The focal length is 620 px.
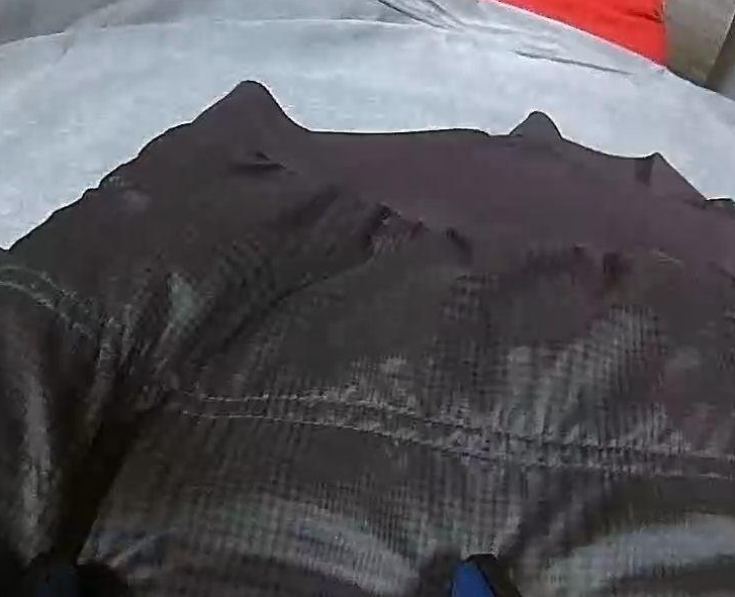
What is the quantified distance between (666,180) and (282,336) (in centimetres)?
25.8

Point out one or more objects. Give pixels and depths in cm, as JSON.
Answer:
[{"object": "dark grey ripstop jacket", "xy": [517, 436], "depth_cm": 14.2}]

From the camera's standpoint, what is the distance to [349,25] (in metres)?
0.48

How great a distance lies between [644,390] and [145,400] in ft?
0.42

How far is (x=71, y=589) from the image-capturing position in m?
0.09

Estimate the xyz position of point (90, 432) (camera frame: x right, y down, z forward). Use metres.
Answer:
(-0.059, 0.028, 0.123)

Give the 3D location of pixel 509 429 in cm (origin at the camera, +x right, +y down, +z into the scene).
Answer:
(3.4, 3.0, 14.2)

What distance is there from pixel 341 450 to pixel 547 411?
2.07 inches

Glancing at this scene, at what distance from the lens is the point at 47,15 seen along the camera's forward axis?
0.42 m

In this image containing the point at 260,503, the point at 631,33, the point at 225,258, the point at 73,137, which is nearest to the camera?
the point at 260,503

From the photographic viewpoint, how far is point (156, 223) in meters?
0.17

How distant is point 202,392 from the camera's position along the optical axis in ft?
0.46

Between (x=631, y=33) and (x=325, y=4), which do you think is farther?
(x=631, y=33)

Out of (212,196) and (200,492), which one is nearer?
(200,492)

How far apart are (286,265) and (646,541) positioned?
120 millimetres

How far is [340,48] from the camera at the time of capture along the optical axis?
0.45 meters

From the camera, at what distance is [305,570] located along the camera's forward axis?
0.11m

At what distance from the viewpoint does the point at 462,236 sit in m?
0.21
